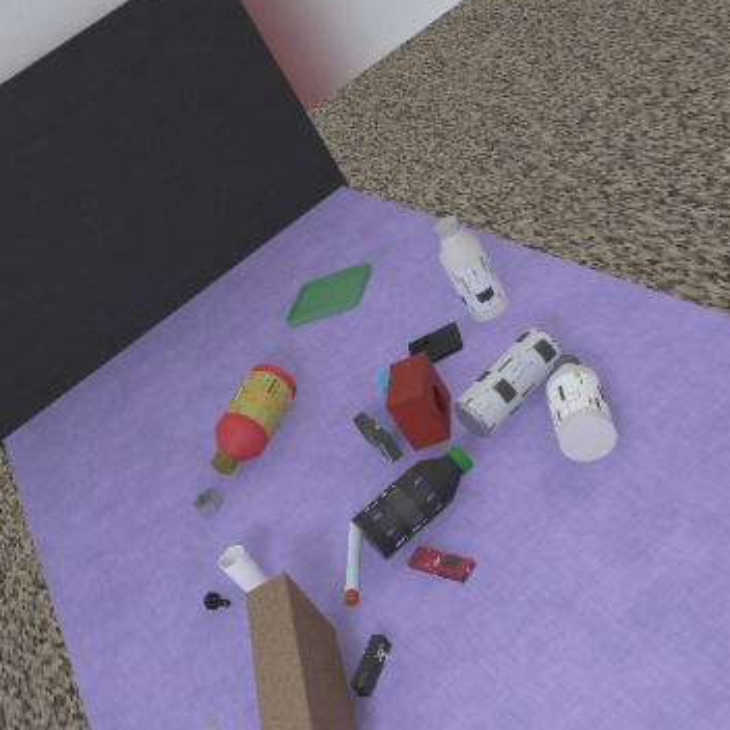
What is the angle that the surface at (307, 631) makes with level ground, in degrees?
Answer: approx. 90°
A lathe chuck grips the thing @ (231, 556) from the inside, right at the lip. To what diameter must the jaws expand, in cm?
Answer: approx. 2.8 centimeters
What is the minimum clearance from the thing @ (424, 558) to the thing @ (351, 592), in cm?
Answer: approx. 5.6 centimeters
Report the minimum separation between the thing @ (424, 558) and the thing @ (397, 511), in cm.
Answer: approx. 1.4 centimeters
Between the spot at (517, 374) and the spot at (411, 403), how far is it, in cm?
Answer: approx. 12.0 centimeters
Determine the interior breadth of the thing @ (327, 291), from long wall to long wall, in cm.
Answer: approx. 10.6 centimeters
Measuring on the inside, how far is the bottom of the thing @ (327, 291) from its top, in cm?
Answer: approx. 1.1 centimeters
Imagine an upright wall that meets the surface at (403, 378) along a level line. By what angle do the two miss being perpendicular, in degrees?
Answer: approx. 0°
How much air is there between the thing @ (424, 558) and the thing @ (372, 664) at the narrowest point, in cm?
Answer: approx. 8.1 centimeters
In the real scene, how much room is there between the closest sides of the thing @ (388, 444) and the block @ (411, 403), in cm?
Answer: approx. 1.4 centimeters
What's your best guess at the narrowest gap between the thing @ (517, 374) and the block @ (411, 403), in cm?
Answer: approx. 2.0 centimeters
